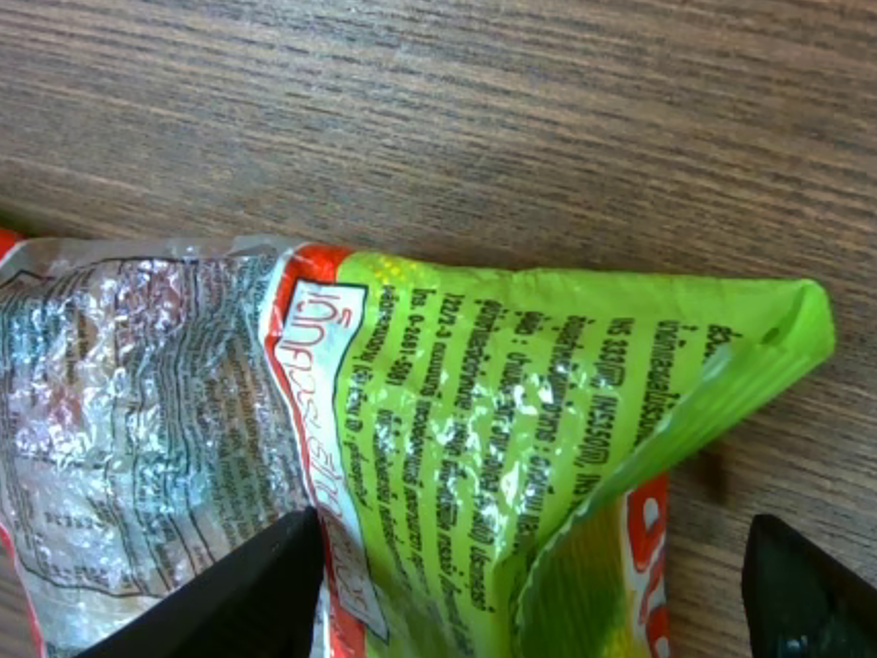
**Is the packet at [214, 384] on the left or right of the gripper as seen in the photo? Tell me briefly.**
Relative to the gripper, the packet at [214, 384] is on the left.

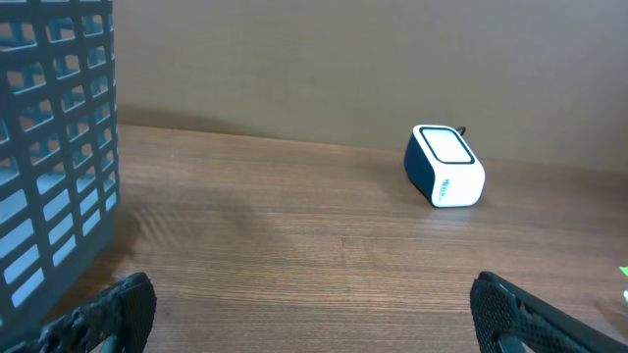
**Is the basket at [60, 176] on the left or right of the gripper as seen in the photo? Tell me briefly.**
Relative to the gripper, the basket at [60, 176] is on the left.

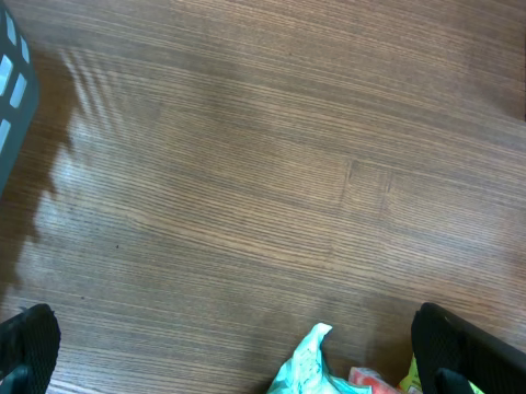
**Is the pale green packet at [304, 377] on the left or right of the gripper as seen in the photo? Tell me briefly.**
Relative to the gripper, the pale green packet at [304, 377] is on the right.

